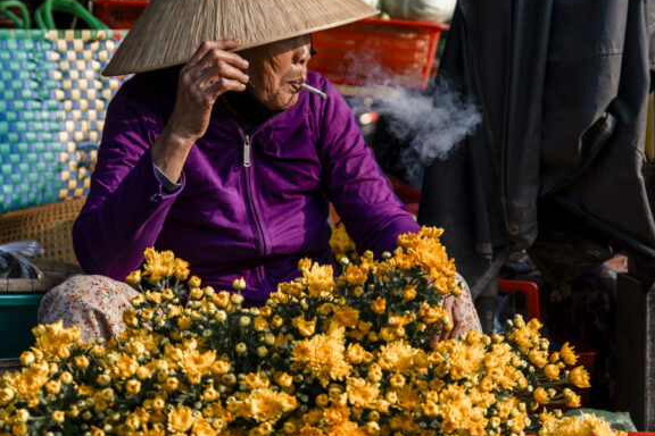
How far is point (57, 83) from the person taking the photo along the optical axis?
3.70 m

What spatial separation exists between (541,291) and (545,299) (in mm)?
28

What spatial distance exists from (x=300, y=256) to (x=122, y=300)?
562 millimetres

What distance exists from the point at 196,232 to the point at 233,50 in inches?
18.2

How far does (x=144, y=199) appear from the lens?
92.3 inches

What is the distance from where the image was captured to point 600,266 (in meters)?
3.63

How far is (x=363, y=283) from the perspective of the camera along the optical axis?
82.8 inches

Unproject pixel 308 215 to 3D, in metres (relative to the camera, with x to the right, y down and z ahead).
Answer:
(-0.05, -0.01, 2.77)

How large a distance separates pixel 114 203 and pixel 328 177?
594 mm

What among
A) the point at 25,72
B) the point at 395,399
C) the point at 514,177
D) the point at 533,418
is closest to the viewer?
the point at 395,399

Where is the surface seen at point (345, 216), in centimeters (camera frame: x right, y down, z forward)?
(4, 0, 278)

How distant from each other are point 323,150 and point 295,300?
712 millimetres

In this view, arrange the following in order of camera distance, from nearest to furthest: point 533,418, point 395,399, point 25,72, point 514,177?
point 395,399, point 533,418, point 514,177, point 25,72

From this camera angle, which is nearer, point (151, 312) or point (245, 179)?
point (151, 312)

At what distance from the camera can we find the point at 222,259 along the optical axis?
2665 millimetres

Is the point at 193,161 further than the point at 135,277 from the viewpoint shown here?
Yes

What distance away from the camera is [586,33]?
2819 mm

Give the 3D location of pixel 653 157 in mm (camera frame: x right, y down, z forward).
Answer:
(915, -170, 3191)

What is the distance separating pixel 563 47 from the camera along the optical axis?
2.85 m

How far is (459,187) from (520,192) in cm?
19

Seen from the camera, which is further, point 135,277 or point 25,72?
point 25,72

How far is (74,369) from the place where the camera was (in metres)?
2.02

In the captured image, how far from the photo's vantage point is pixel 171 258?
7.13ft
